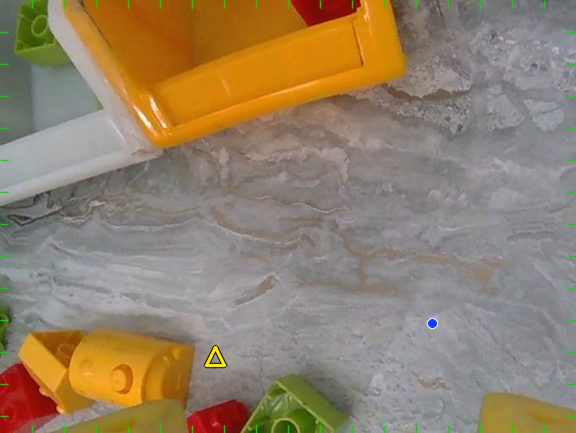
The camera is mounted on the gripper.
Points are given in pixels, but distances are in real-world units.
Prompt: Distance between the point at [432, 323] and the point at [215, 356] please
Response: 10.6 cm

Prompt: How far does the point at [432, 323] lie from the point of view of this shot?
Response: 19.7 cm

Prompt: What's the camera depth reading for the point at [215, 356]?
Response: 23.8 cm

